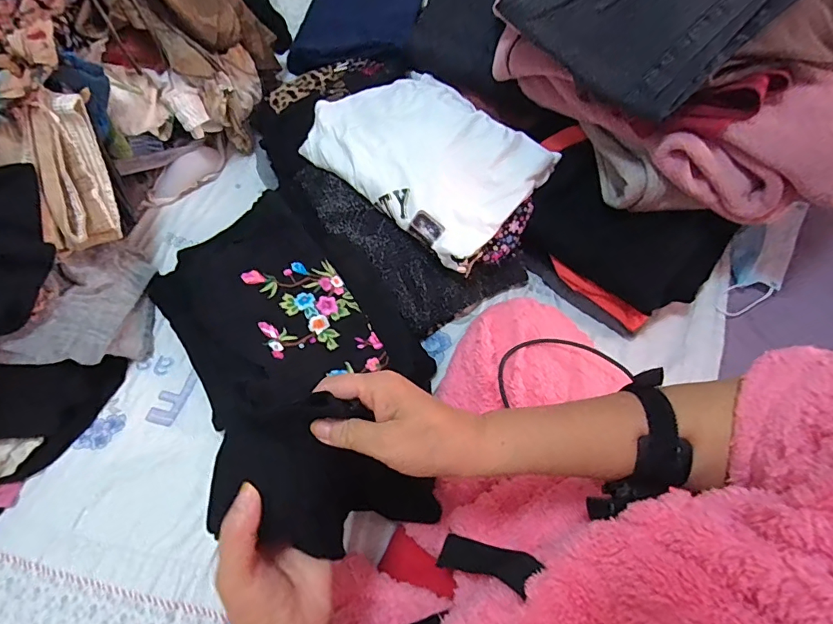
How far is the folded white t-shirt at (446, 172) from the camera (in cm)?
66.3
